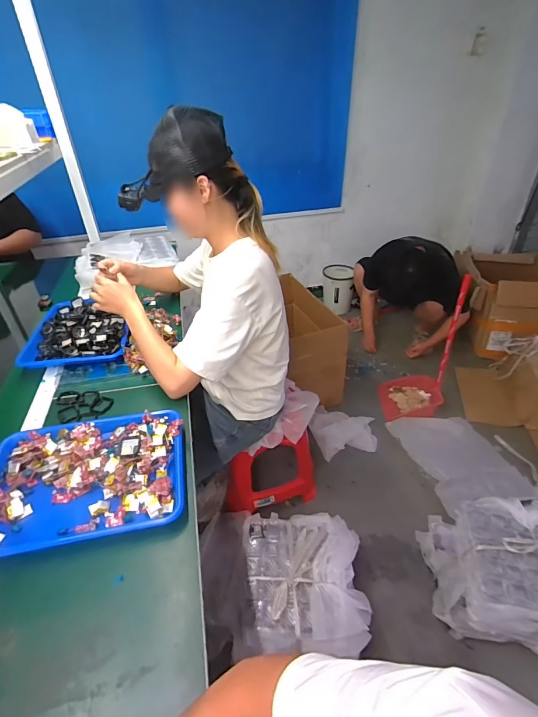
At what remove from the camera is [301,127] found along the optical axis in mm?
1986

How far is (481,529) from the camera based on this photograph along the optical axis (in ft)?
3.358

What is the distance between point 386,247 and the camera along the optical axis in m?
1.833

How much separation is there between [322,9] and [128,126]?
3.728 feet

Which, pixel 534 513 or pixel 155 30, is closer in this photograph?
pixel 534 513

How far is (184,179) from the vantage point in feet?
2.449

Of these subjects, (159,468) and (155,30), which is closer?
(159,468)

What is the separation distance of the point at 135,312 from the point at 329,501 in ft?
3.354

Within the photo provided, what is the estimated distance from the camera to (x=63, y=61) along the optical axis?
5.688 feet

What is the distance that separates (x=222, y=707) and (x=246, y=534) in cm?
71.9

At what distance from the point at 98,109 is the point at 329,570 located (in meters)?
2.393

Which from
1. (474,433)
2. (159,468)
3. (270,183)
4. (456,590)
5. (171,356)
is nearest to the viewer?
(159,468)

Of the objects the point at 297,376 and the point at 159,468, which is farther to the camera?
the point at 297,376

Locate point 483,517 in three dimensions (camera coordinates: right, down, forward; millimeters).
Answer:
(621, 462, 1049)

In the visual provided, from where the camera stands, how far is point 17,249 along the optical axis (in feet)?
5.500

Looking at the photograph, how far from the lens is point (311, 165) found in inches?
80.45

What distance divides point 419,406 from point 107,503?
4.683 feet

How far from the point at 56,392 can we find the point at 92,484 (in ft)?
0.987

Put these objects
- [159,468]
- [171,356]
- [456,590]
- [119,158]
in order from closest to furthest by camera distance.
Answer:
[159,468]
[171,356]
[456,590]
[119,158]

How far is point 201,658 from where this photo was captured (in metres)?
0.444

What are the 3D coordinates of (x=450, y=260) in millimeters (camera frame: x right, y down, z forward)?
(942, -508, 1882)

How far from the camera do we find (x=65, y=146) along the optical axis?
1222 mm

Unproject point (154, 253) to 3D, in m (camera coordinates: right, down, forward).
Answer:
(-0.405, -0.372, 1.284)
